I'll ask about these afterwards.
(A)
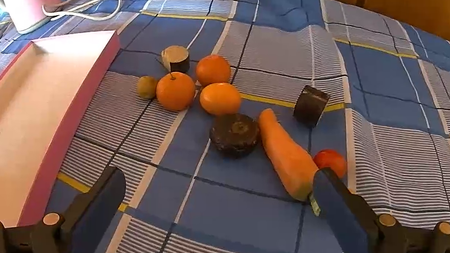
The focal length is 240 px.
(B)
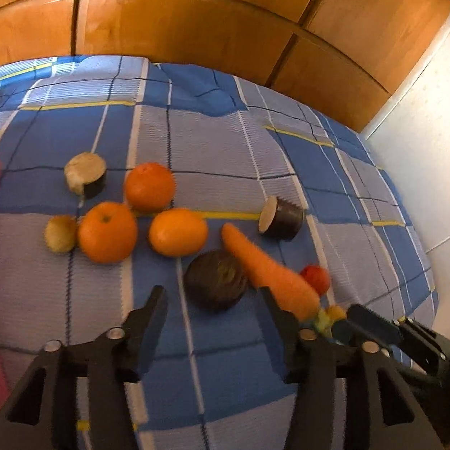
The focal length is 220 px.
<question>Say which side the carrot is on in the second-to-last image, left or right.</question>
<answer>right</answer>
